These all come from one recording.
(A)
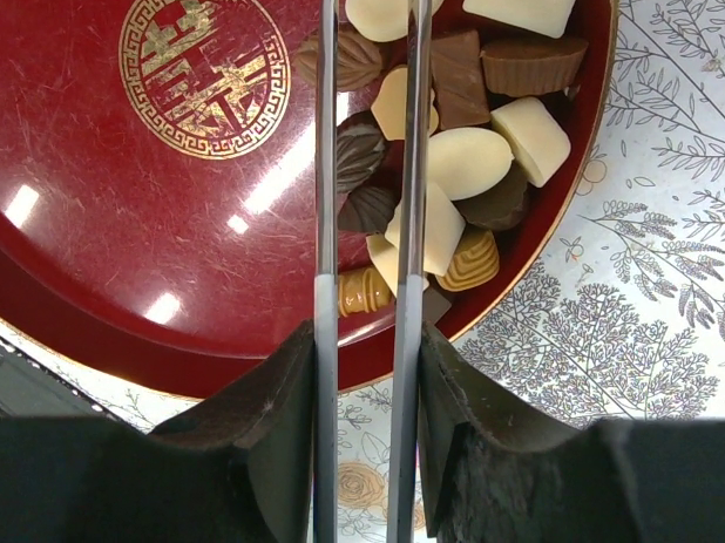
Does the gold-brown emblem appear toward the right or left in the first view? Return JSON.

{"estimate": "left"}

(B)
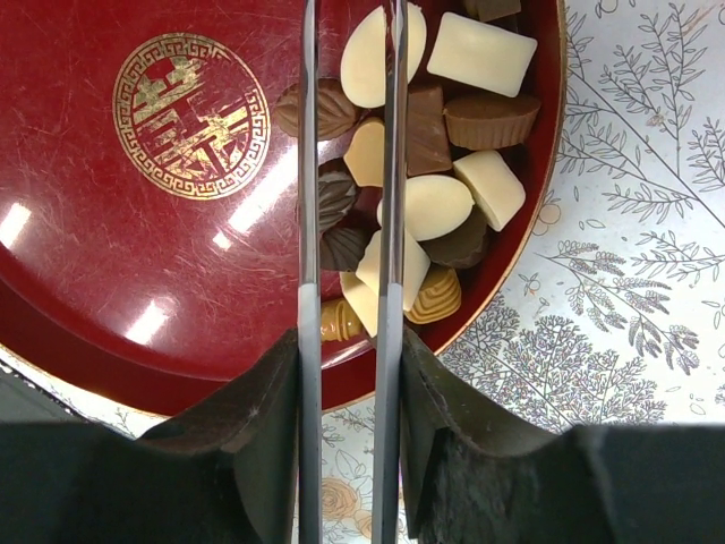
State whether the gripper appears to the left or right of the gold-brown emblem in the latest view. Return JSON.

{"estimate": "right"}

